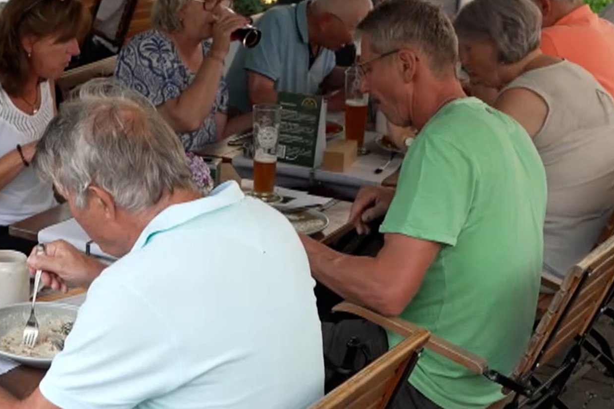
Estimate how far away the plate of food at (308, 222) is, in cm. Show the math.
Edge pixels: (284, 216), (327, 216)
True span ~ 12.1 cm
Apparent span = 327 - 284 = 43 px
Focal length ~ 1190 px
Depth = focal length * true span / apparent span = 1190 * 12.1 / 43 = 334.9 cm
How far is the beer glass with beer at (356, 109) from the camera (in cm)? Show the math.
Edge pixels: (358, 66), (358, 152)
True span ~ 31.4 cm
Apparent span = 152 - 66 = 86 px
Depth = focal length * true span / apparent span = 1190 * 31.4 / 86 = 434.5 cm
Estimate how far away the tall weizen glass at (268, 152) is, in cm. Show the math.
Edge pixels: (266, 103), (266, 200)
True span ~ 29.5 cm
Apparent span = 200 - 103 = 97 px
Depth = focal length * true span / apparent span = 1190 * 29.5 / 97 = 361.9 cm
